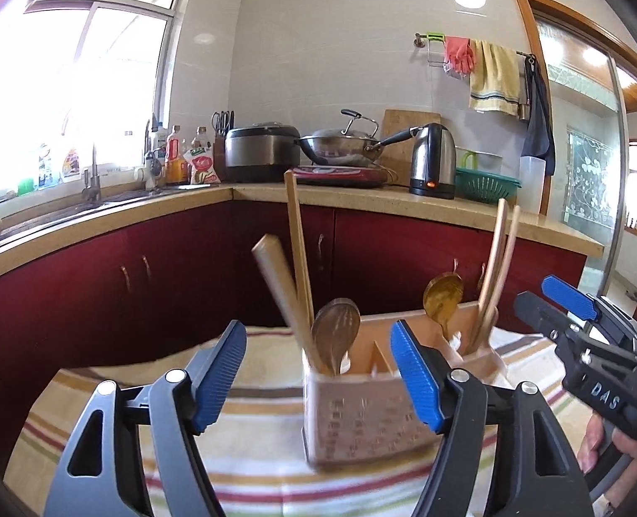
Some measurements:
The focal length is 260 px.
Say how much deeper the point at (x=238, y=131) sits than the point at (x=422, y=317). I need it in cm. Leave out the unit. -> 63.2
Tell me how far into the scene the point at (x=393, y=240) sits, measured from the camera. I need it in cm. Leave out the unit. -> 61.1
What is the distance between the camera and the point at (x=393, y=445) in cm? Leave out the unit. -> 17.4
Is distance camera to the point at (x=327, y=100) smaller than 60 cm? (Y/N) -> N
